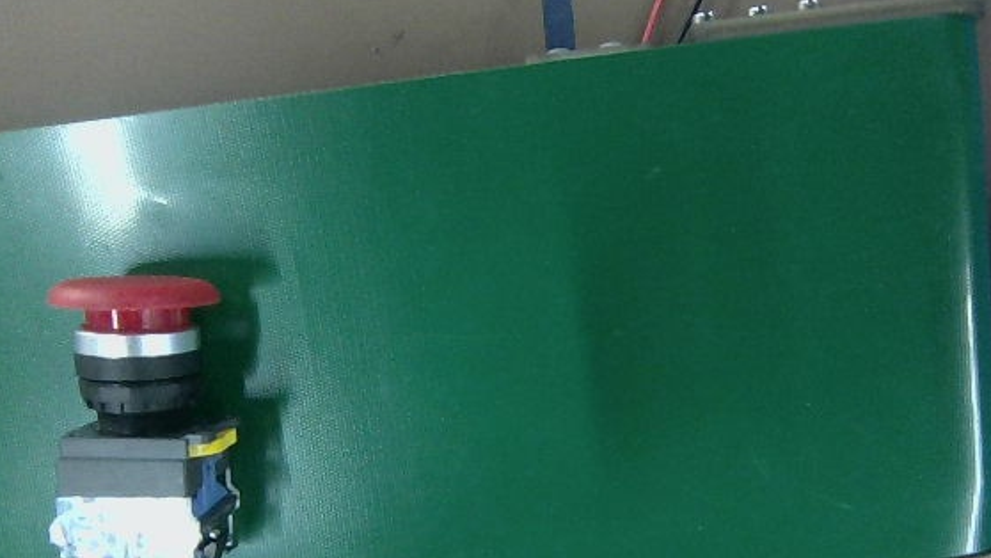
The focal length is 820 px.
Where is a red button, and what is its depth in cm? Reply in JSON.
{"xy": [119, 304], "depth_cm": 20.7}
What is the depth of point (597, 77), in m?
0.22
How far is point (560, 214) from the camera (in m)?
0.22
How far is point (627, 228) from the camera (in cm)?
22.5
